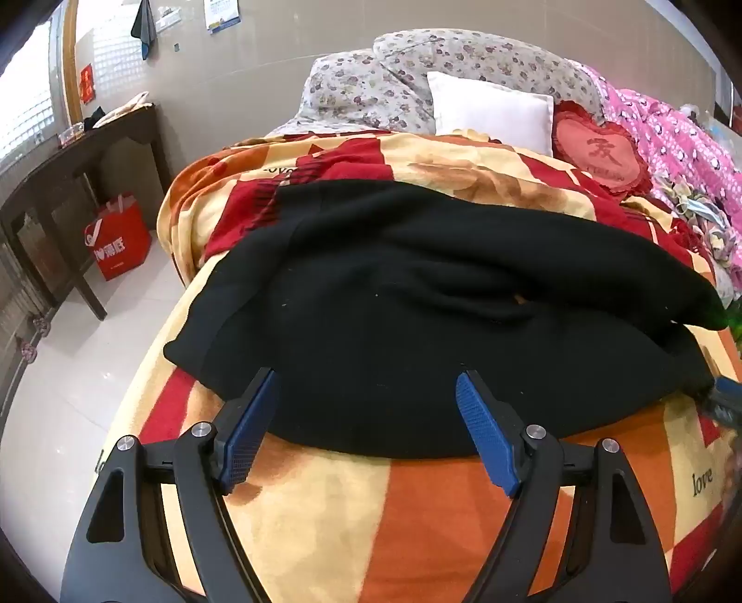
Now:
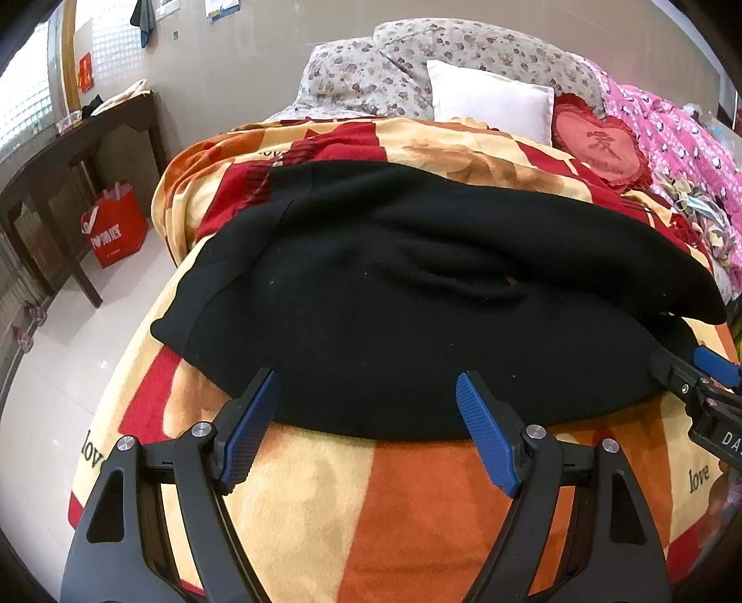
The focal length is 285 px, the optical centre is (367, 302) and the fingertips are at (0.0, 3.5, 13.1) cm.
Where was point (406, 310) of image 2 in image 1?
[419, 331]
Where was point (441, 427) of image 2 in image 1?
[457, 445]
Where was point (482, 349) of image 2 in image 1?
[494, 368]
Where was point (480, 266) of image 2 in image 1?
[490, 285]
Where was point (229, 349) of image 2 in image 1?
[245, 374]
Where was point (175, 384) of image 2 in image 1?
[190, 405]
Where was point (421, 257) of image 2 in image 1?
[433, 278]
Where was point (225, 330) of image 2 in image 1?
[241, 354]
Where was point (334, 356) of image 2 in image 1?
[350, 378]
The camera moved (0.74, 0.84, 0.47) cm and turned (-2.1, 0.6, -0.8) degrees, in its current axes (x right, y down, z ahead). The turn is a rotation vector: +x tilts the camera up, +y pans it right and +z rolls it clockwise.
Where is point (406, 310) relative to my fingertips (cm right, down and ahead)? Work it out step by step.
In image 1: (419, 331)
Lens distortion: small
Corrected for the turn = (419, 331) rotated by (2.1, -0.6, 0.8) degrees = (415, 321)
Shift in y = 321 - 310 = 11 px
Pixels from centre = 321 - 302 = 19 px
Depth = (focal length * move down - pixels from centre * move ahead) / shift = (285 * 0.84 - 19 * 0.47) / 11 = (239.4 - 8.93) / 11 = 230.47 / 11 = 21.0 cm
Right of the camera = (x - centre x) * depth / focal length = (406 - 367) * 21.0 / 285 = 2.9 cm
Down from the camera = (y - centre y) * depth / focal length = (310 - 302) * 21.0 / 285 = 0.6 cm
From the fingertips = (right, down, depth) - fingertips = (2.9, 0.6, 21.0) - (0.0, 3.5, 13.1) = (2.9, -2.9, 7.9) cm
Between the fingers? no
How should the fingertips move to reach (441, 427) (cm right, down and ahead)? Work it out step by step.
In image 1: (457, 445)
Lens distortion: too large to triangulate
Depth ~ 14.6 cm
Right of the camera ~ 4.2 cm
Down from the camera ~ 7.1 cm
From the fingertips = (right, down, depth) - fingertips = (4.2, 7.1, 14.6) - (0.0, 3.5, 13.1) = (4.2, 3.6, 1.5) cm
Between the fingers? no
